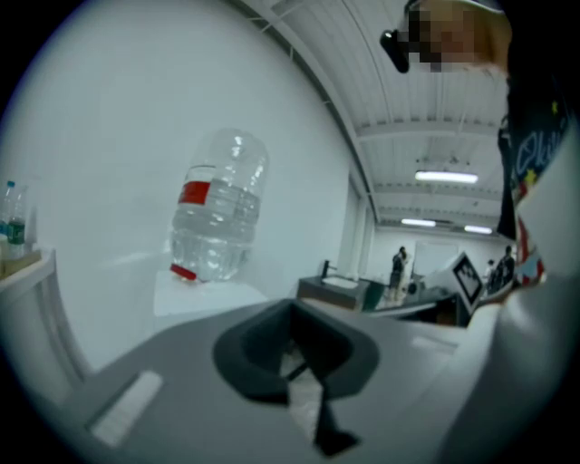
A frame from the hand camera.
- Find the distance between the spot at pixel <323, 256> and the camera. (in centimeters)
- roughly 148.0 cm
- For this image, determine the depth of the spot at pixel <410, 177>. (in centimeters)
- roughly 254.7 cm
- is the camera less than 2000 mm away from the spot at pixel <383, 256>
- nope
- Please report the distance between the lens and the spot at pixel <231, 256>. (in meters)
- roughly 0.345 m
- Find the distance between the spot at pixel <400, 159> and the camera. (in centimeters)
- roughly 217.5 cm
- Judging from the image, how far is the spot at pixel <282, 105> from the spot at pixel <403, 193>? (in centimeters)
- roughly 371.5 cm
